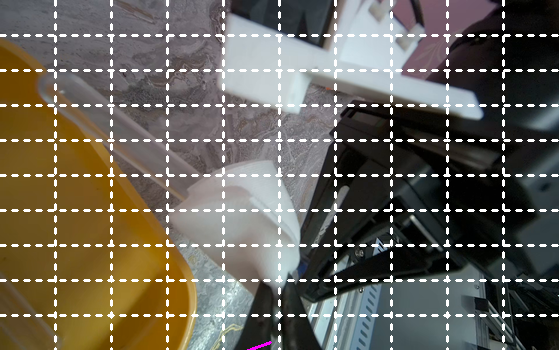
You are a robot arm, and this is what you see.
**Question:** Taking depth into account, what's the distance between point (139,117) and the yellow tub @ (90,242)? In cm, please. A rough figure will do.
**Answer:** It comes to 12 cm.

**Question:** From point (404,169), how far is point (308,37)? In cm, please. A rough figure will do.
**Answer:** approx 5 cm

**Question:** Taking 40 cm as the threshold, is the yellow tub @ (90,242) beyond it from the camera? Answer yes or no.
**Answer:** No.

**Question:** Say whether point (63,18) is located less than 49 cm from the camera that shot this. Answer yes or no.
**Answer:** Yes.

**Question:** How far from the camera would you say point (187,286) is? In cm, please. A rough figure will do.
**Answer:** Around 14 cm.

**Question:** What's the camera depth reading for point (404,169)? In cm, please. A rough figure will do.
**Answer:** It's 7 cm away.

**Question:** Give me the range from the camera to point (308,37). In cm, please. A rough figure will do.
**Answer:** I'd estimate 6 cm.

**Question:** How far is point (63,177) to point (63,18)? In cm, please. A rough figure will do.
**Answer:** Approximately 16 cm.

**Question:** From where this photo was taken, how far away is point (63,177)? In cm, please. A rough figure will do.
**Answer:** Point (63,177) sits about 17 cm away.

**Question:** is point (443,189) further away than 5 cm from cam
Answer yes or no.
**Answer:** Yes.

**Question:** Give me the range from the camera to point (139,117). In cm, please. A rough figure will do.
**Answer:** Point (139,117) sits about 21 cm away.

